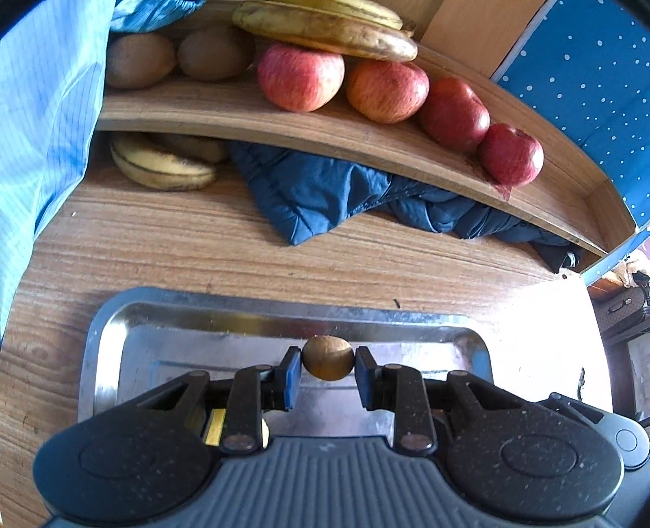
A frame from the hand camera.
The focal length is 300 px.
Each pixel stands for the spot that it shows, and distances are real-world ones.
**What's the spatial distance between point (x=174, y=126) and point (x=323, y=334)?**
7.2 in

**What's the spatial distance between point (x=184, y=40) and point (x=471, y=53)?**
10.5 in

**What's the spatial distance between point (x=539, y=353) and point (x=422, y=270)?**
6.9 in

**Give me the depth of point (x=174, y=126).**
6.9 in

**Under 8.1 in from the camera, point (x=539, y=353)? Write 1 for yes and 0 for no.**
0

**What depth would a depth sensor at the camera report for point (x=323, y=334)?**
7.9 in

**What depth does the camera see point (x=422, y=270) at?**
10.3 in

